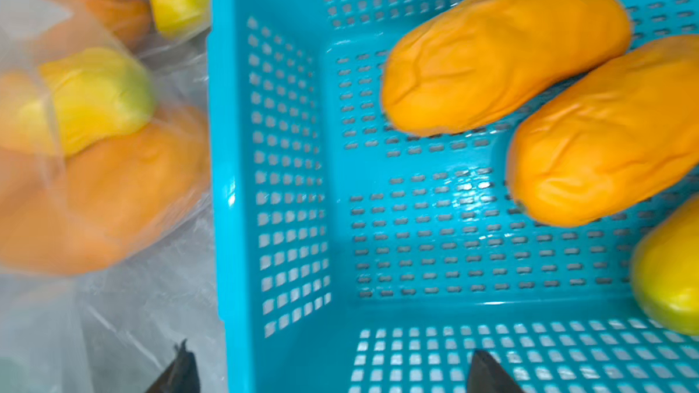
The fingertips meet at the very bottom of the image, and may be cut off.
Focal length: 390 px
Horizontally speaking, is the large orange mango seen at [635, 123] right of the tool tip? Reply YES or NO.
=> YES
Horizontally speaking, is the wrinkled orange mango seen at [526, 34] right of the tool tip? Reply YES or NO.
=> YES
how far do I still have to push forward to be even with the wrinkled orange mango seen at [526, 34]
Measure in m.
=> 0.167 metres
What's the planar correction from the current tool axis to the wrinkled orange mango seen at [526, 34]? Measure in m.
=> 0.109 metres to the right; 0.042 metres up
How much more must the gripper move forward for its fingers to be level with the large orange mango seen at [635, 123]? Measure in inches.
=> 4.9 inches
